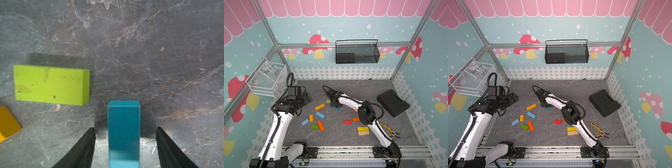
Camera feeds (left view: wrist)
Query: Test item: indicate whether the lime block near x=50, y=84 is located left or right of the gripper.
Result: Left
